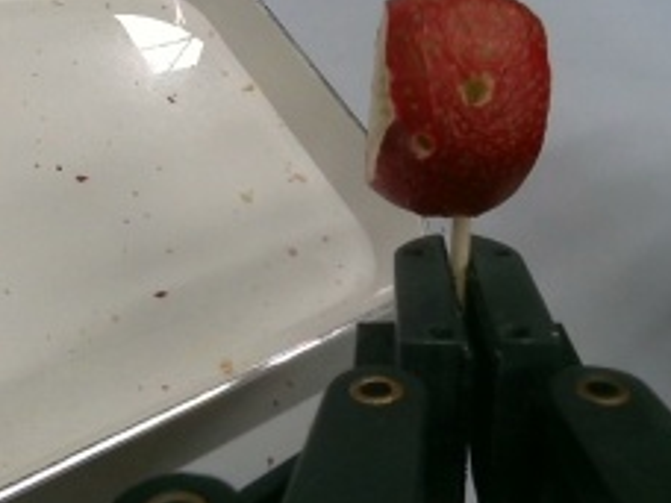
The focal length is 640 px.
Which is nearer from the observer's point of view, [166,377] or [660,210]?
[166,377]

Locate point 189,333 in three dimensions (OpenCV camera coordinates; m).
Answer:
(-0.032, 0.018, 0.145)

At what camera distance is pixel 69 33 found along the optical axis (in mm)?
188

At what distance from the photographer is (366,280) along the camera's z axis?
16.7 cm

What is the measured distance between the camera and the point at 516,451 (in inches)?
2.93

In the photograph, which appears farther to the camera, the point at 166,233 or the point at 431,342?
the point at 166,233

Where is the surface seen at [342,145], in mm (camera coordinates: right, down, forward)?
(2, -30, 180)

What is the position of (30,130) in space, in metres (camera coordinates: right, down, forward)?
(-0.075, -0.030, 0.164)

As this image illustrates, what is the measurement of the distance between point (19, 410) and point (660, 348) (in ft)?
0.561

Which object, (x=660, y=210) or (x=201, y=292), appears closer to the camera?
(x=201, y=292)

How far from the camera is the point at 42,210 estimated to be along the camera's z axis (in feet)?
0.498

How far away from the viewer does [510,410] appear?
74 millimetres

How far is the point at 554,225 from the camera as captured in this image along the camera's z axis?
0.207m

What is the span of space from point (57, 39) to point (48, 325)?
9.1 cm

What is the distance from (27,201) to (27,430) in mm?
55

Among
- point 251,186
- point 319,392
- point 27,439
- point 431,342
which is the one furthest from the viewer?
point 251,186

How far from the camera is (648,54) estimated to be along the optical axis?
30.3 cm

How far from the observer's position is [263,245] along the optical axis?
16.4 cm

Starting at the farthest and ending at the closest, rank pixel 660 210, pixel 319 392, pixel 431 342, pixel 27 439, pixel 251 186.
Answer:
pixel 660 210
pixel 251 186
pixel 319 392
pixel 27 439
pixel 431 342

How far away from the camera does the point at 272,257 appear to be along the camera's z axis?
0.535 ft

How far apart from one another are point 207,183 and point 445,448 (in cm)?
11.3

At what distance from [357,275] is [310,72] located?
2.43 inches

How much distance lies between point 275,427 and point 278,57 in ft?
0.360
